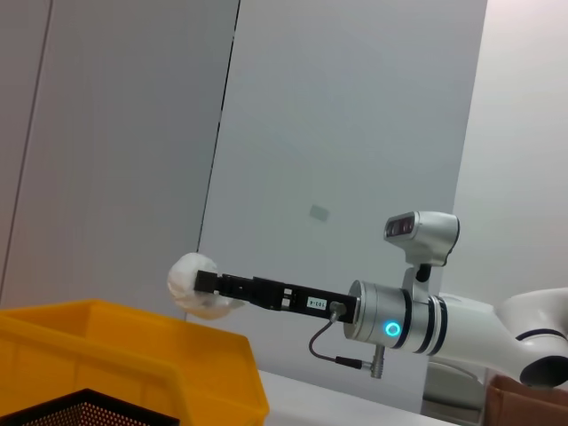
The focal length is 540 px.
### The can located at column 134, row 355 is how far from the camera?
Approximately 15.7 inches.

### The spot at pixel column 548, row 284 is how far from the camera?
Approximately 94.8 inches.

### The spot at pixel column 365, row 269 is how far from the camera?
Approximately 33.2 inches.

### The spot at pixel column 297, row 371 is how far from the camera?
Approximately 34.0 inches.

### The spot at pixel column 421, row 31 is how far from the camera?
Approximately 32.9 inches.

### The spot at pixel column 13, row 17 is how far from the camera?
Approximately 19.7 inches.

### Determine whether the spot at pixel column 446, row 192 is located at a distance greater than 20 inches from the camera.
Yes

